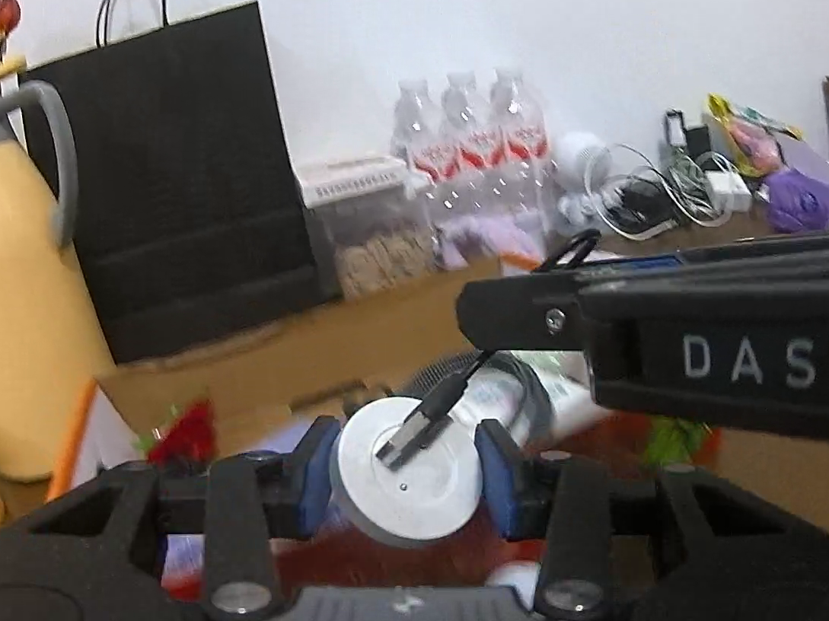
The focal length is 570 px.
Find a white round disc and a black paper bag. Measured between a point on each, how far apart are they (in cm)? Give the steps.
White round disc: pixel (419, 502), depth ≈ 12.7 cm
Black paper bag: pixel (191, 227), depth ≈ 51.3 cm
Offset across the image ≈ 23.9 cm
Depth offset = 51.3 − 12.7 = 38.6 cm
Straight-line distance = √(offset across the image² + depth offset²) = √(23.9² + 38.6²) = 45.4 cm
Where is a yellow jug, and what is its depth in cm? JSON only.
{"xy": [14, 316], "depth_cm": 33.7}
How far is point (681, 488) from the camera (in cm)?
8.5
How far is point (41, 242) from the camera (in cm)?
35.3
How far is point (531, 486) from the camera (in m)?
0.10
